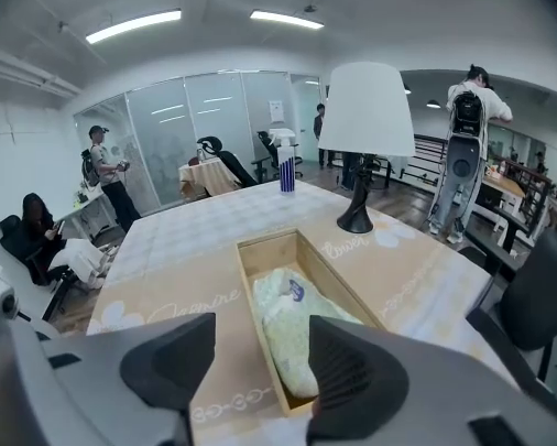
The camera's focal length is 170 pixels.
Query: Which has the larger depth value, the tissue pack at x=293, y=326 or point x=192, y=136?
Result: point x=192, y=136
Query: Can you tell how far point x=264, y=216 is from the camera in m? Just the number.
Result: 0.52
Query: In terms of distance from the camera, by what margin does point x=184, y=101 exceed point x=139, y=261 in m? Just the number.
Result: 2.13
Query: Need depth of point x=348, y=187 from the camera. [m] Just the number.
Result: 2.90
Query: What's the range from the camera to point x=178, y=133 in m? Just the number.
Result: 2.66
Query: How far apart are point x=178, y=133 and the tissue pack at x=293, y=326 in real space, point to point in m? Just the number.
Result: 3.62
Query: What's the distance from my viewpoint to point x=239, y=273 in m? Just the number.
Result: 0.31
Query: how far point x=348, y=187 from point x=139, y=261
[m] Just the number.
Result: 3.11
